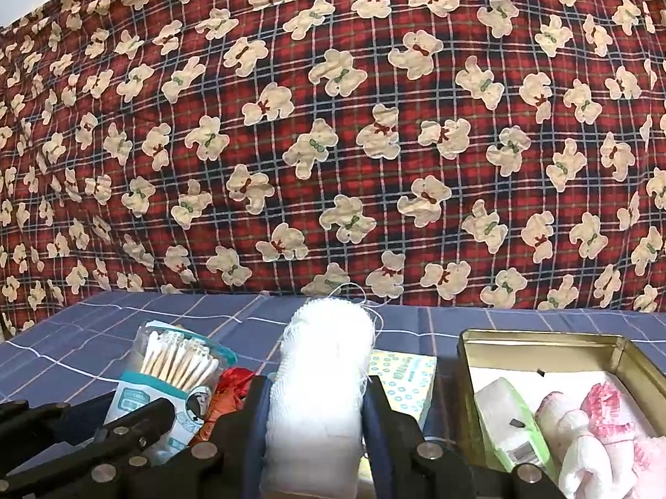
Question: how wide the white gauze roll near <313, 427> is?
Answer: about 3.0 centimetres

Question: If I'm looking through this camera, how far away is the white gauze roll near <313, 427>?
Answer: about 9.8 centimetres

